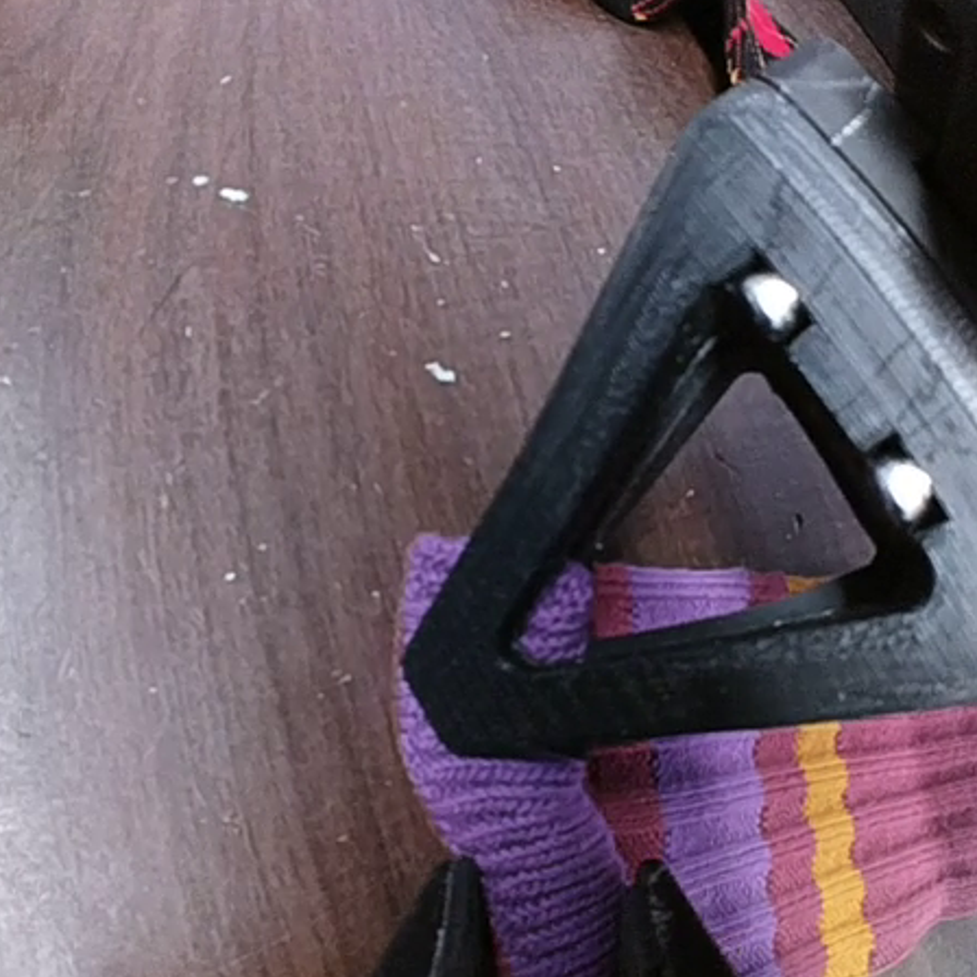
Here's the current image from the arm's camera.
Prompt: how far do the fingers have to go forward to get to the sock @ <825, 840>
A rough figure will do.
Response: 18 mm.

Prompt: If the gripper were to line up with the sock @ <825, 840>, would it shift left or right?
1) right
2) left
Response: 1) right

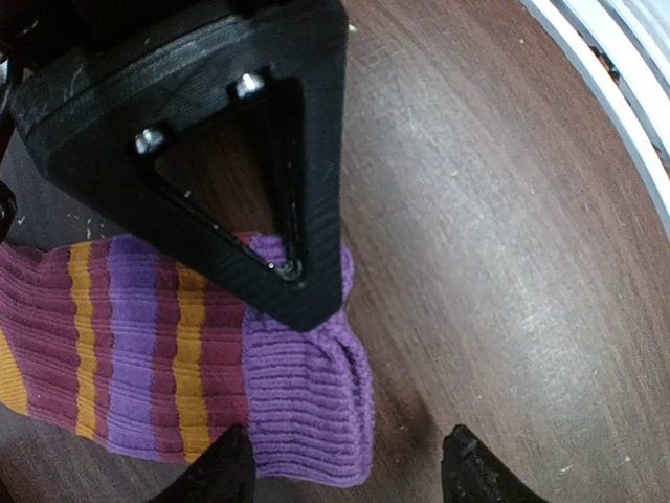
Prompt: how far do the fingers have to go forward to get to the sock @ <127, 351>
1) 6 mm
2) 3 mm
3) 12 mm
4) 22 mm
Response: 4) 22 mm

Prompt: If the gripper were to line up with the sock @ <127, 351>, would it shift left or right?
1) right
2) left
Response: 2) left

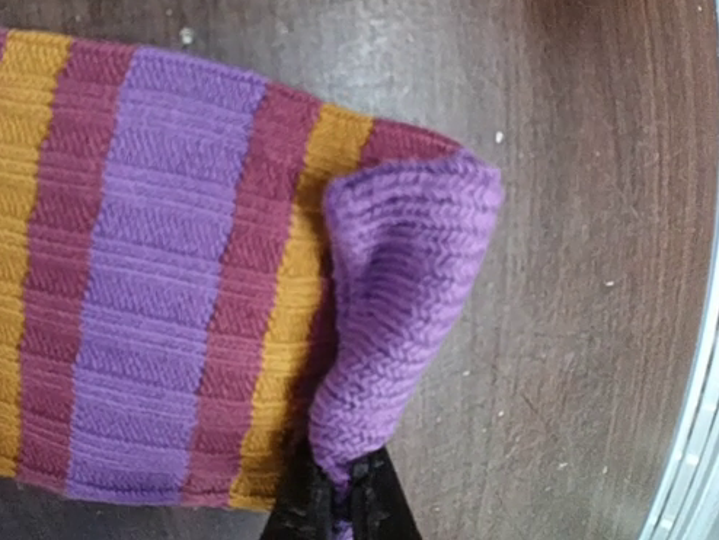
Prompt: If the gripper were to line up with the sock @ <111, 312>, would it shift left or right?
1) left
2) right
Response: 1) left

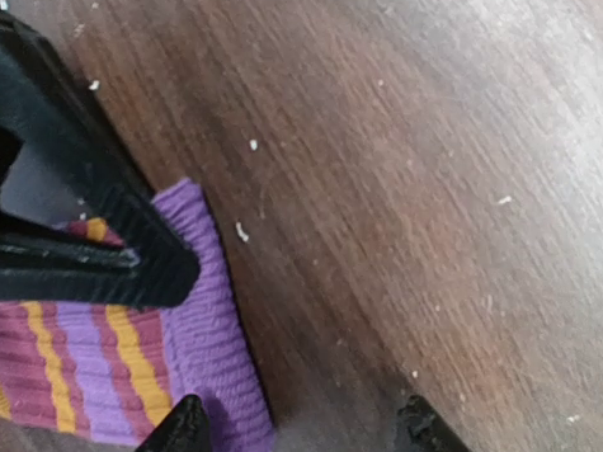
Prompt: If the gripper were to line up with the sock @ <99, 373>, would it shift left or right?
1) left
2) right
Response: 1) left

